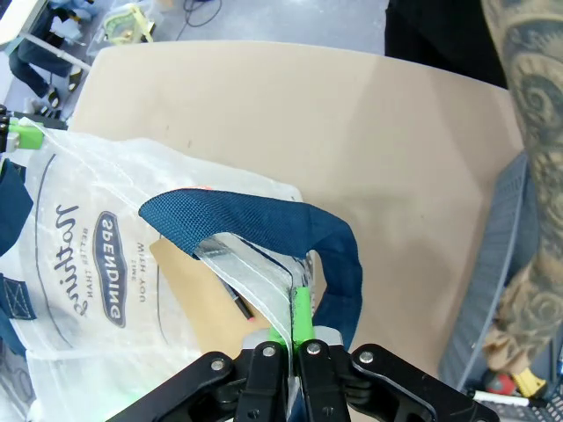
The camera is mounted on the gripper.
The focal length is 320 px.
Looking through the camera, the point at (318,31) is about 134.1 centimetres away.
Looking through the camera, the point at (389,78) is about 35.9 centimetres away.
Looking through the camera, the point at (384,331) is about 32.3 centimetres away.
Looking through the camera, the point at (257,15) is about 147.3 centimetres away.
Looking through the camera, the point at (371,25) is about 125.0 centimetres away.
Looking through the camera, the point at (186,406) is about 7.7 centimetres away.
